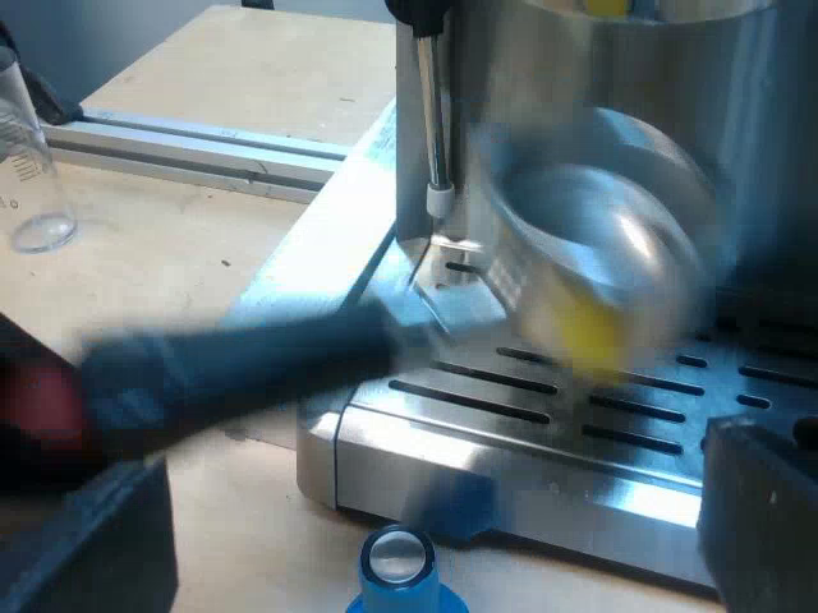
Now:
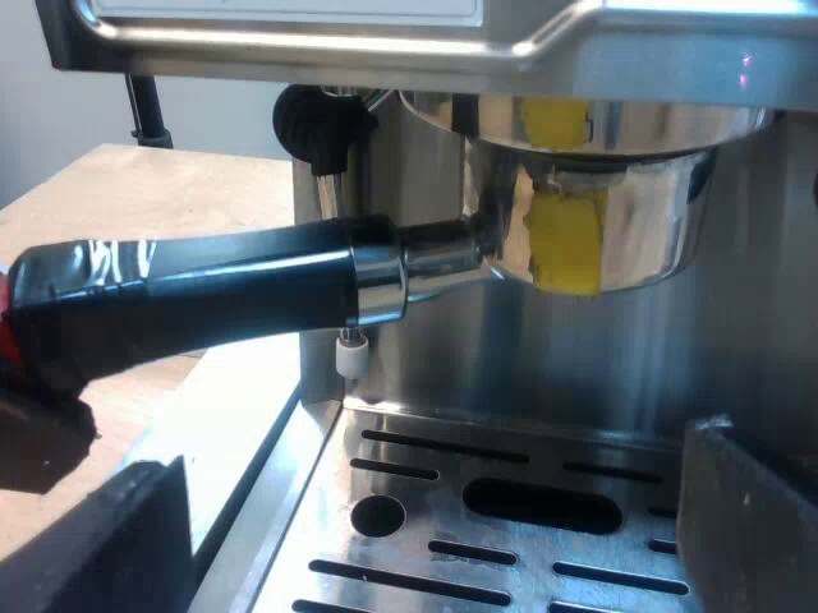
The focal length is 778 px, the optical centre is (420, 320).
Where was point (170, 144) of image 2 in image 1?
[271, 5]
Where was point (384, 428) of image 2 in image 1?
[465, 261]
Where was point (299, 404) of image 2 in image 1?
[394, 240]
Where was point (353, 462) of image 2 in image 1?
[438, 286]
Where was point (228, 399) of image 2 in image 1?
[336, 233]
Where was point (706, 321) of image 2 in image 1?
[746, 173]
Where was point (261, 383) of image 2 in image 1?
[363, 222]
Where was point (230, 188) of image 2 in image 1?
[330, 49]
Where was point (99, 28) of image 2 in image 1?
out of view
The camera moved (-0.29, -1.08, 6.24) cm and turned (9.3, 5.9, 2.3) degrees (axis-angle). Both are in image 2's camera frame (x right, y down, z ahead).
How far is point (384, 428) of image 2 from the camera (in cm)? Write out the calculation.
Match in image 1: (465, 261)
Lens distortion: small
Without the rotation = (465, 261) rotated by (-9.3, -5.9, -2.3) degrees = (385, 387)
Shift in y = 387 − 428 = -41 px
Pixels from centre = 387 − 320 = 67 px
Depth = (focal length × move down − pixels from centre × move ahead) ÷ shift = (778 × (-1.08) − 67 × 6.24) ÷ (-41) = (-840.24 − 418.08) ÷ (-41) = -1258.32 ÷ (-41) = 30.7 cm
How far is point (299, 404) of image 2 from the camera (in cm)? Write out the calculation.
Match in image 1: (394, 240)
Lens distortion: small
Without the rotation = (394, 240) rotated by (-9.3, -5.9, -2.3) degrees = (313, 369)
Shift in y = 369 − 404 = -35 px
Pixels from centre = 369 − 320 = 49 px
Depth = (focal length × move down − pixels from centre × move ahead) ÷ shift = (778 × (-1.08) − 49 × 6.24) ÷ (-35) = (-840.24 − 305.76) ÷ (-35) = -1146 ÷ (-35) = 32.7 cm
